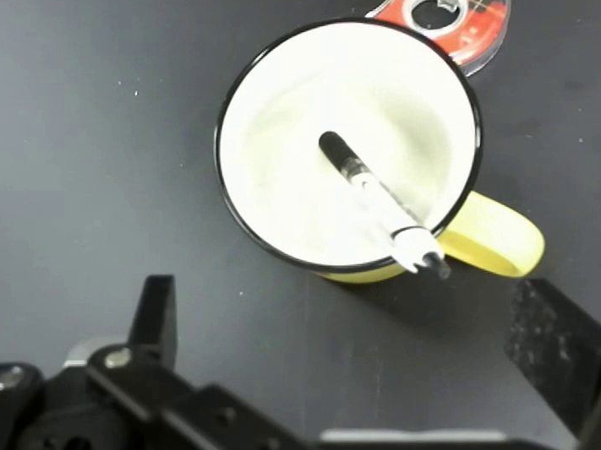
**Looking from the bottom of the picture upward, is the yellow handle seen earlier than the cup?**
Yes

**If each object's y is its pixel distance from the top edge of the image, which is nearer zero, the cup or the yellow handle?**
The cup

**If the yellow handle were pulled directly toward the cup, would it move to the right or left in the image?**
Left

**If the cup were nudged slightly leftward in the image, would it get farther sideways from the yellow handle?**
Yes

